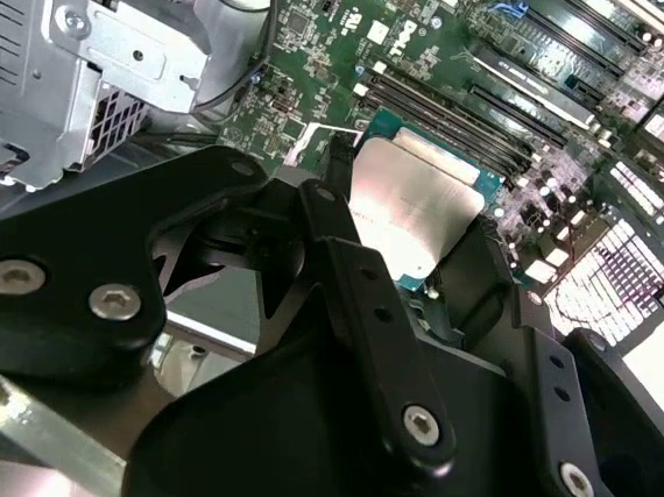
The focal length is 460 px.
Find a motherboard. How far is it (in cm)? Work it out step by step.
Pixel: (425, 38)
Endpoints: (245, 97), (662, 97)
Apparent size = 662 - 245 = 417 px
Real size ≈ 31.7 cm
Distance from the camera = focal length × real size / apparent size = 460 × 31.7 / 417 = 35.0 cm
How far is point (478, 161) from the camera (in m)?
0.38
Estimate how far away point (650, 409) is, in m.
0.09
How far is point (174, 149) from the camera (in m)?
0.40
